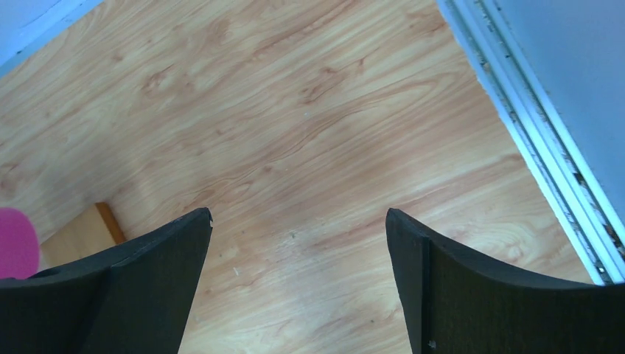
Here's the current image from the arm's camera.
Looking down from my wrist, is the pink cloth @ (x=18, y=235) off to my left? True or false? True.
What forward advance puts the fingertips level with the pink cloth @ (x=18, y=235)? Still 1.8 inches.
